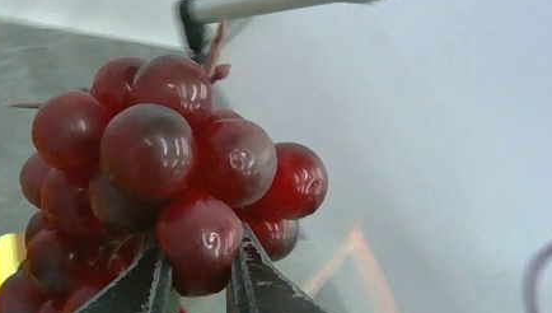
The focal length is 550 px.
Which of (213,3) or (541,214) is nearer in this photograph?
(213,3)

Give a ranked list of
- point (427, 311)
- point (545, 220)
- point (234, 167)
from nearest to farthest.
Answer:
point (234, 167)
point (545, 220)
point (427, 311)

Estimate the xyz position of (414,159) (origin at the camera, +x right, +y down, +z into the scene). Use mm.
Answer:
(214, 5, 901)

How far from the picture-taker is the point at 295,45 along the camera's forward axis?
39.41 inches

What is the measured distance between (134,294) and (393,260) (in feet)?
2.859

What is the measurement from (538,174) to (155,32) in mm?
645

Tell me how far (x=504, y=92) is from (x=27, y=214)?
66.8cm

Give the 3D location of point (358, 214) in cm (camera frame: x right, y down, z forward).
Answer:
(13.4, 9.8, 94.9)

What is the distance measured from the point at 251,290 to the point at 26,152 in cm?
58.9

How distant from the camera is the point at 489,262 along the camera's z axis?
84.9cm

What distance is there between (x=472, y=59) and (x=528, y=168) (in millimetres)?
177

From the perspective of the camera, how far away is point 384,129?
0.924 metres

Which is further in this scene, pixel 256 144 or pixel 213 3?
pixel 213 3

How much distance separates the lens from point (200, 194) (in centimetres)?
12.3

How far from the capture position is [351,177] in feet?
3.133

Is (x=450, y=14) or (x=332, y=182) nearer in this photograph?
(x=450, y=14)

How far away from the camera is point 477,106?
0.851 meters

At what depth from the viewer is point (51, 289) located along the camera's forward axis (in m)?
0.143

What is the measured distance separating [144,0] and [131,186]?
81.9 centimetres

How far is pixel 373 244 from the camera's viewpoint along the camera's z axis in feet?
3.081

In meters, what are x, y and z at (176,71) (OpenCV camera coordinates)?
(-0.025, -0.021, 0.132)

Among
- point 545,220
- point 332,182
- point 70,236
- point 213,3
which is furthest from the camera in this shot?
point 332,182

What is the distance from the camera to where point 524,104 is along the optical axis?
821mm
